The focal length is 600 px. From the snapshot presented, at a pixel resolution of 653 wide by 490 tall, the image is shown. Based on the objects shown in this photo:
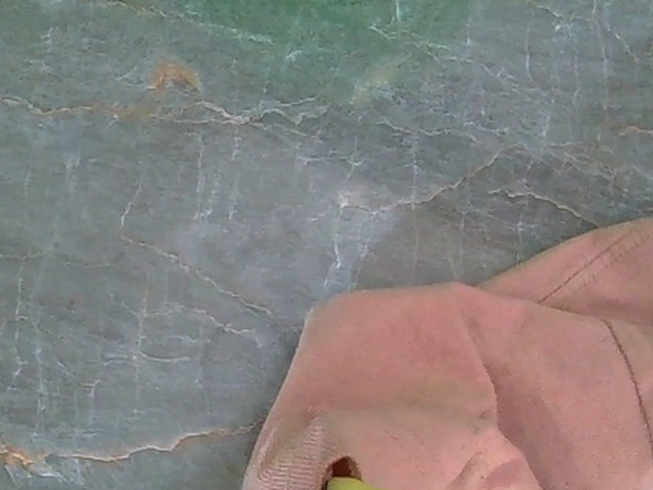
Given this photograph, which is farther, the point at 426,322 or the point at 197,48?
the point at 197,48

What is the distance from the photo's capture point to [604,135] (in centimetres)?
22.4

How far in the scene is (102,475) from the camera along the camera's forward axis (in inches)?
7.97

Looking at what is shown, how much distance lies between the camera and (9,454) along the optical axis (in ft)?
0.67

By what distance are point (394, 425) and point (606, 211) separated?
117mm

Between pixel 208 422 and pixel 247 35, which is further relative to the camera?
pixel 247 35

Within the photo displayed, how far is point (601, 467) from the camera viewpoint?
0.613 feet

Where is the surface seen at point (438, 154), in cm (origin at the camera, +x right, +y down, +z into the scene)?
(4.1, -3.2, 22.3)

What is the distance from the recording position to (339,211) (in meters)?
0.22

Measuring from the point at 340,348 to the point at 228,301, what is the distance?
0.156ft

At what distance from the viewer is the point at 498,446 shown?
186 mm

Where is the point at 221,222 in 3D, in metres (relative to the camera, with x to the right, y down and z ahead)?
(-0.038, -0.008, 0.218)

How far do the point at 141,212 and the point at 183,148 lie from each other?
0.03m

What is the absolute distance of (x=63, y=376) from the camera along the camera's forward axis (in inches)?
8.20

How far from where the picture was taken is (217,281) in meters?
0.21

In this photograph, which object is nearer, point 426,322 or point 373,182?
point 426,322

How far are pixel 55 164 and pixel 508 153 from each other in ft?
0.55
